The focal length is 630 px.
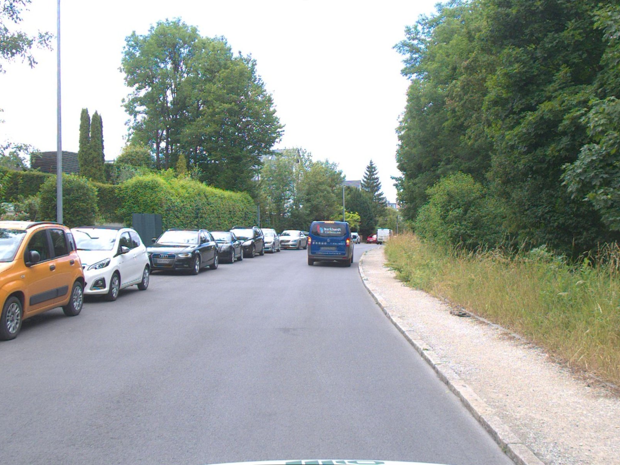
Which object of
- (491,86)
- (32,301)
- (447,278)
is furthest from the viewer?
(491,86)

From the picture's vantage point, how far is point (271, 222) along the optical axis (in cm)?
7477

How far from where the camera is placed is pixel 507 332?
8.76 m

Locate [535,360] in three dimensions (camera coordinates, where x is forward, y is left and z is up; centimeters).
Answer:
(692, -248, -134)

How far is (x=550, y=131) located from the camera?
16334mm

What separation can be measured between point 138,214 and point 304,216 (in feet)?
157

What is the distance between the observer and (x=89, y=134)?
106 ft

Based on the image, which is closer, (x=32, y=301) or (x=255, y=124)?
(x=32, y=301)

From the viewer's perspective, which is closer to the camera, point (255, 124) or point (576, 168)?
point (576, 168)

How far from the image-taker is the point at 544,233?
666 inches

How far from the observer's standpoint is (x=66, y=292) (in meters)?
10.1

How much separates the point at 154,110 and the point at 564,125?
127ft

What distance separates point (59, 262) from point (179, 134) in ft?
149

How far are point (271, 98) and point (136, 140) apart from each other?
11.3 metres

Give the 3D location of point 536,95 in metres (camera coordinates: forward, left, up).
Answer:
(16.59, -5.98, 3.45)

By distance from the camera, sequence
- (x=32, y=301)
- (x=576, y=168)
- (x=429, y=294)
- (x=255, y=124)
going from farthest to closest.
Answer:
(x=255, y=124) > (x=429, y=294) > (x=576, y=168) > (x=32, y=301)

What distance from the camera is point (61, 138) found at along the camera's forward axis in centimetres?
1730

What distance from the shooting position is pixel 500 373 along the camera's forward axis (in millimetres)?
6417

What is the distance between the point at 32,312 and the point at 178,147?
4162 cm

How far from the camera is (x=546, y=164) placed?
16310 millimetres

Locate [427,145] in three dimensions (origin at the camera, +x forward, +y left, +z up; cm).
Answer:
(3926, -733, 516)

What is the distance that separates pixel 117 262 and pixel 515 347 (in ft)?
27.4

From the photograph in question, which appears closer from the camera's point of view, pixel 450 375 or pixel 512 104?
pixel 450 375
